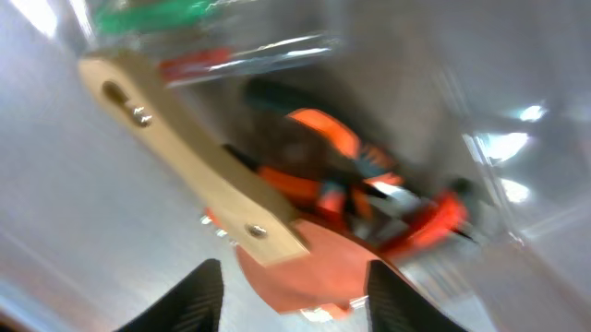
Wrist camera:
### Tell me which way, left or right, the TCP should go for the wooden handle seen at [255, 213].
Left, no doubt.

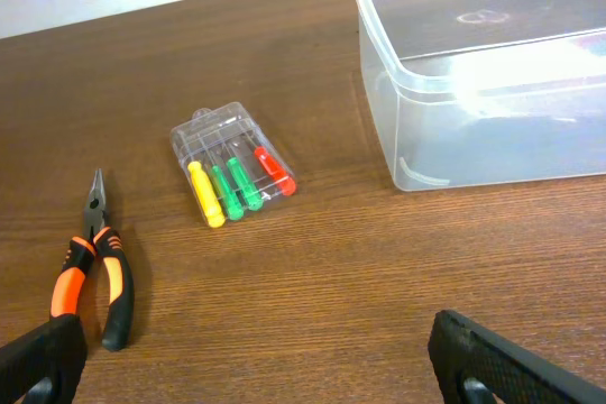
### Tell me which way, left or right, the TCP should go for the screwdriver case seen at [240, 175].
Left, no doubt.

